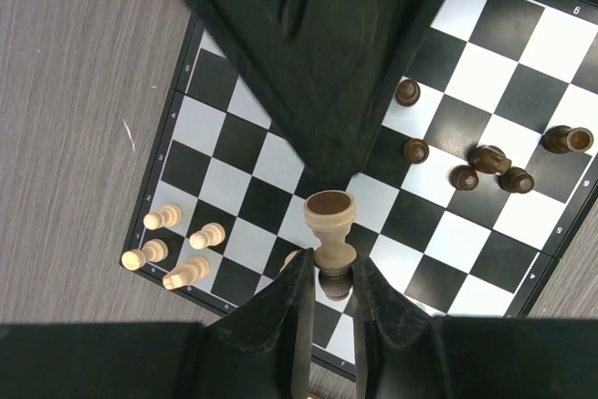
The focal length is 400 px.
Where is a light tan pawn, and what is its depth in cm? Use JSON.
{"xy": [154, 251], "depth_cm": 28.2}
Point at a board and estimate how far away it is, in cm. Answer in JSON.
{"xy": [533, 62], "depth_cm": 22.7}
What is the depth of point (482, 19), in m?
0.228
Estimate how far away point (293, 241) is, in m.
0.273
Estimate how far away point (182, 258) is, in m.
0.291
